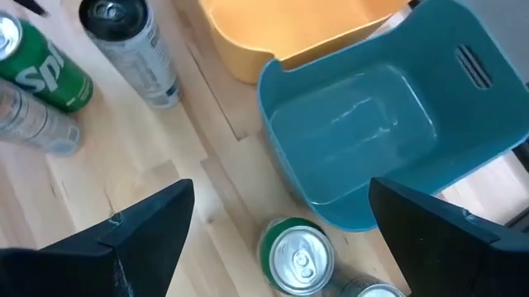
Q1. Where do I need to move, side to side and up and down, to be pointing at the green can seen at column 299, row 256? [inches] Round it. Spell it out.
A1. one inch to the right and four inches down

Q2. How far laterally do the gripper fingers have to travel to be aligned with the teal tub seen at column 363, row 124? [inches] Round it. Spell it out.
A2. five inches to the right

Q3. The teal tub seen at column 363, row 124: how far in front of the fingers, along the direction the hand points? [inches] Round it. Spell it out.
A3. eleven inches

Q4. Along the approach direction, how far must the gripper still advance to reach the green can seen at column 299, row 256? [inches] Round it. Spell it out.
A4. three inches

